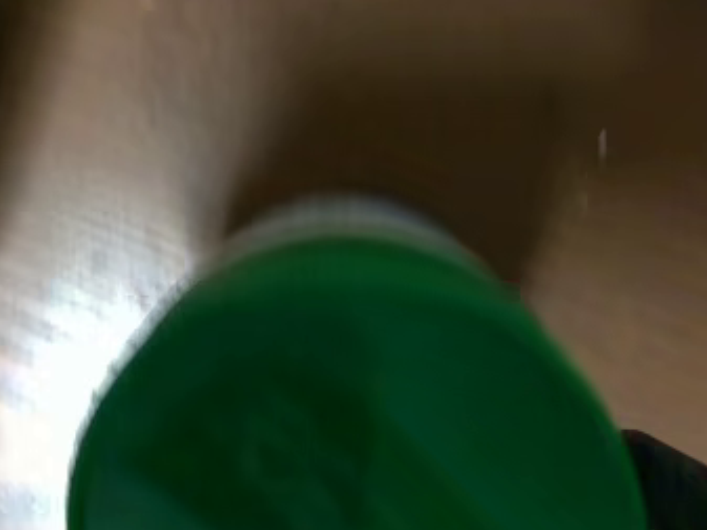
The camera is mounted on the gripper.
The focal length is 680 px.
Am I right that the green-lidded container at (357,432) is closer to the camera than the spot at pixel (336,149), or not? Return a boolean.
true

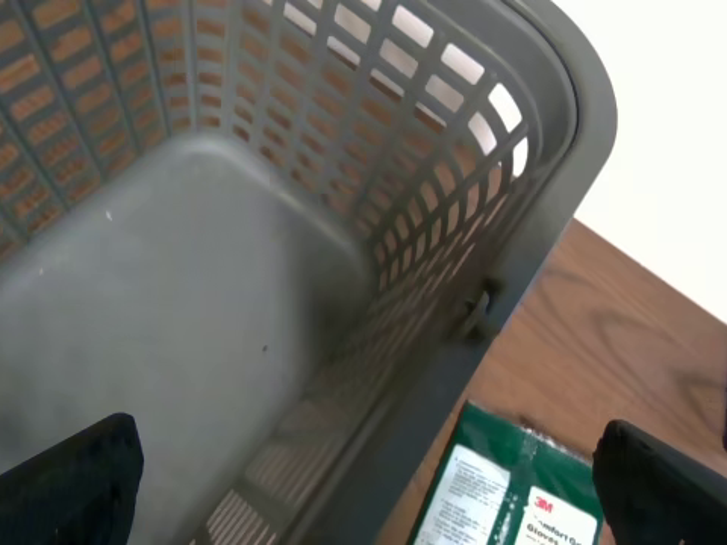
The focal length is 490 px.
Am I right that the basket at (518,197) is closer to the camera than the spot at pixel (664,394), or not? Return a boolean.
true

